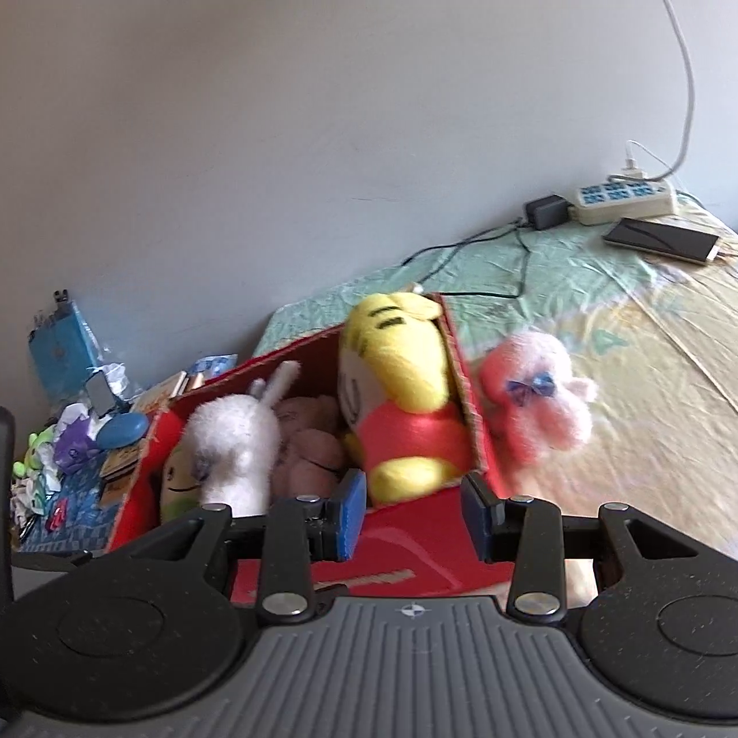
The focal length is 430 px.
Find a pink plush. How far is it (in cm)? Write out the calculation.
Location: (535, 404)
Endpoints: (514, 334), (561, 451)
Span in pixels = √((561 - 514)² + (451 - 334)²) = 126 px
True span ≈ 10.4 cm
Depth = focal length × true span / span in pixels = 430 × 10.4 / 126 = 35.5 cm
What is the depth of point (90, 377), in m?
0.702
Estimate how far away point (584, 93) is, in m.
0.559
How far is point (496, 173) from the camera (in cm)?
65.1
